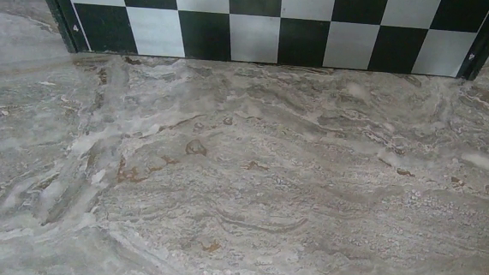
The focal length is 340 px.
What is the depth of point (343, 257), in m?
0.180
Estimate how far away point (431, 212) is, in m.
0.203
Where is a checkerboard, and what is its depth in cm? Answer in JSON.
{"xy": [389, 26], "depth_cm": 26.5}
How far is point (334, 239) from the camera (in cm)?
18.6
